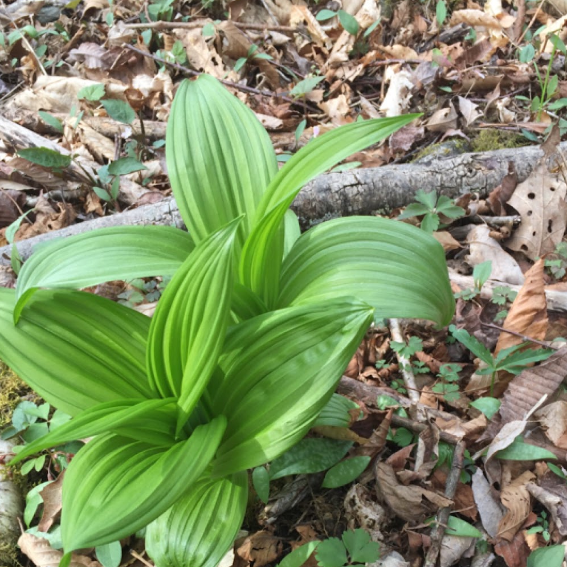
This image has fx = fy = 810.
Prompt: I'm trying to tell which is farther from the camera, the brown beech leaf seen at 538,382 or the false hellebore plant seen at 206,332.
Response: the brown beech leaf

